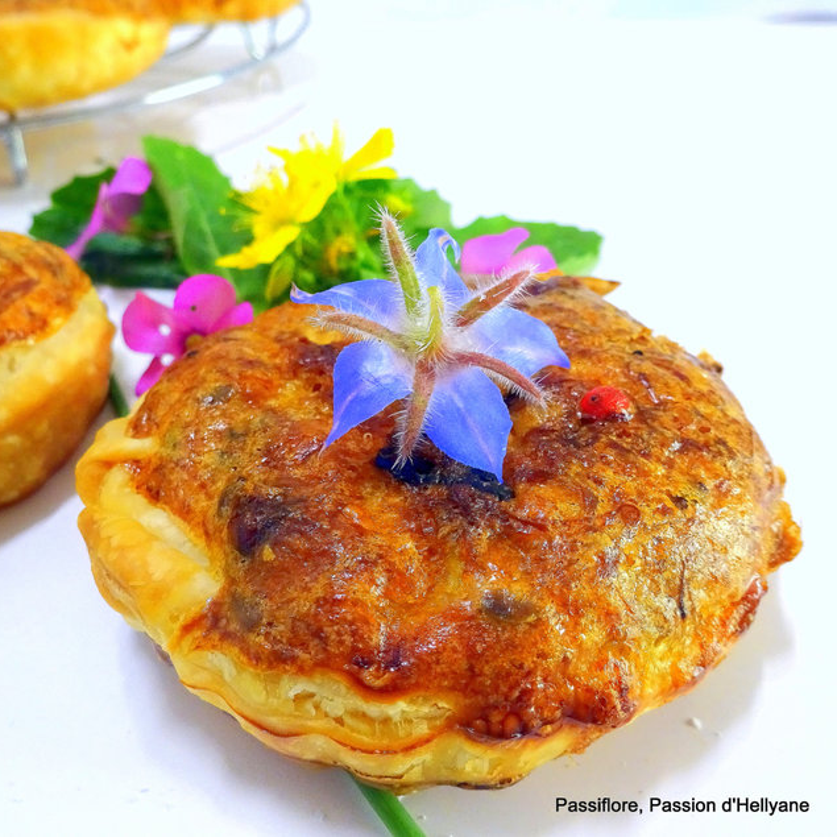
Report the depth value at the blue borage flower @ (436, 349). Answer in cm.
~14.0 cm
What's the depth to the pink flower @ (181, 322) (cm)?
~18.5 cm
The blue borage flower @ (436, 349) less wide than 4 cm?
yes
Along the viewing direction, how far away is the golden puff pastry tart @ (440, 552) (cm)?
~13.8 cm
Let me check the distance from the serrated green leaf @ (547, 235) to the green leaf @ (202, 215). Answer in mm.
~52 mm
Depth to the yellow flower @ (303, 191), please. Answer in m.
~0.181 m
